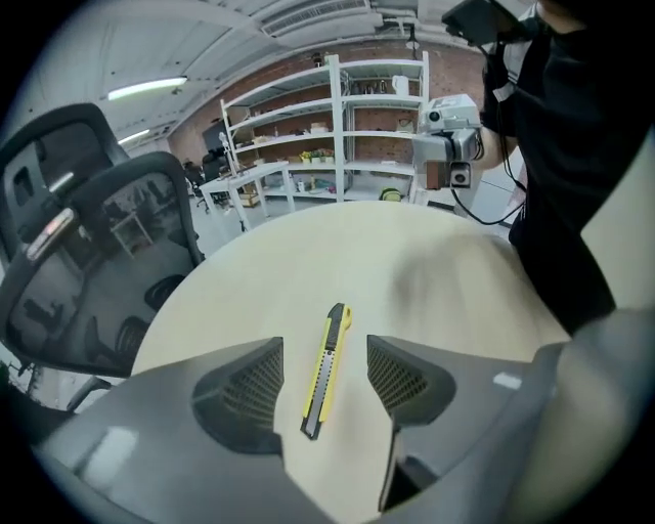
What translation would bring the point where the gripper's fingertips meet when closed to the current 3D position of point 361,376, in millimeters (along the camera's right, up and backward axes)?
(36, -90, -55)

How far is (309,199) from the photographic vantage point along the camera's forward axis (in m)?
2.567

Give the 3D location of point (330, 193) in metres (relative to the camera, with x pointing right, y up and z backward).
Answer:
(0.051, 1.046, -2.270)

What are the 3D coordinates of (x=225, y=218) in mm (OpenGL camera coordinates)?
(-1724, 735, -2313)

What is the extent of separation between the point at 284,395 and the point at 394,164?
2.590 m

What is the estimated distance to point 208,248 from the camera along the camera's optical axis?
1.835 m

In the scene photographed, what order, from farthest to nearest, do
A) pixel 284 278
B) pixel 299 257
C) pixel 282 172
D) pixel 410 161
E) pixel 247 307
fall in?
pixel 410 161 → pixel 282 172 → pixel 299 257 → pixel 284 278 → pixel 247 307

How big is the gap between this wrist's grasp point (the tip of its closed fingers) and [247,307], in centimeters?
19.6

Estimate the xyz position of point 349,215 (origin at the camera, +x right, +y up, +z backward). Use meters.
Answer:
(0.069, 0.139, -0.453)

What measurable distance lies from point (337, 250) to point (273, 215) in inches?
85.61

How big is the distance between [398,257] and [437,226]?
0.213 m

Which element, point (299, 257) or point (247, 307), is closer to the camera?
point (247, 307)

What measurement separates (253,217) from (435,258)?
8.067 ft

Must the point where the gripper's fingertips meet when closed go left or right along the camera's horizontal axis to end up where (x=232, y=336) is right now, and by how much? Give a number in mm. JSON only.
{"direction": "left", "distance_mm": 152}

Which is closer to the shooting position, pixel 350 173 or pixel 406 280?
pixel 406 280

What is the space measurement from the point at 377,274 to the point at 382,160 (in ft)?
8.817

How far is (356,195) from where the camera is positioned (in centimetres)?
222.9

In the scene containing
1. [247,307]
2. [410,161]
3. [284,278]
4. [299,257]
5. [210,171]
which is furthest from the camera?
[210,171]

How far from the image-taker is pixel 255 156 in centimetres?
256.8

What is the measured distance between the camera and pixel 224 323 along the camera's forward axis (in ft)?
0.710

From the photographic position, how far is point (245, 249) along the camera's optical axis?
1.160 feet

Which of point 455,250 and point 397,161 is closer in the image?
point 455,250

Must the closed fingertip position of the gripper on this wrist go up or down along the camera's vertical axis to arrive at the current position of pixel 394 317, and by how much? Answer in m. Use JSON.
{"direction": "down", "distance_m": 0.034}

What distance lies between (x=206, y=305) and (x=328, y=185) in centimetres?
250.1

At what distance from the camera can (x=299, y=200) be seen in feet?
8.417

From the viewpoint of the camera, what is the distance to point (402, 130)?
4.854ft

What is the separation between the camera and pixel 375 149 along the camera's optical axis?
7.100ft
